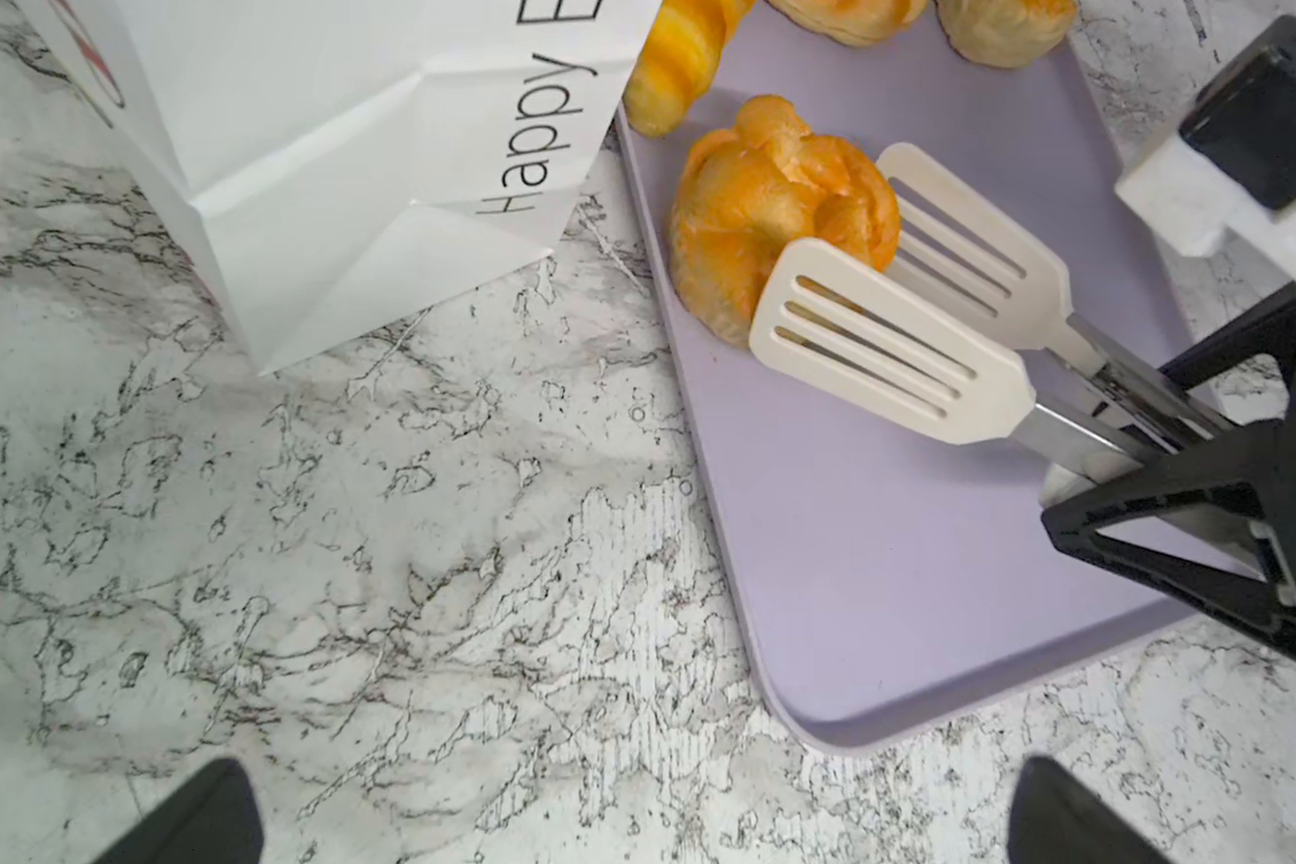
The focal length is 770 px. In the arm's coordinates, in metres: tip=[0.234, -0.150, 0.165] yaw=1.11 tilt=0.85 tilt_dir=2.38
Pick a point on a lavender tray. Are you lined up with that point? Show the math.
Lavender tray: pixel (910, 596)
Spot straight below the gripper: (453, 715)
Gap right in the picture ≈ 0.169 m
Gap up in the picture ≈ 0.035 m
Picture right, in the arm's axes = (cos(yaw), sin(yaw)) = (cos(1.11), sin(1.11)) = (0.445, 0.896)
Picture up, in the arm's axes = (-sin(yaw), cos(yaw)) = (-0.896, 0.445)
Move = gap right × picture right + gap up × picture up = 0.169 × (0.445, 0.896) + 0.035 × (-0.896, 0.445) = (0.044, 0.167) m
Target = tip + move = (0.234, -0.150) + (0.044, 0.167) = (0.278, 0.017) m
Distance to move = √(0.044² + 0.167²) = 0.173 m
Lined up (within 0.02 m)? 0.173 ≥ 0.02, so no
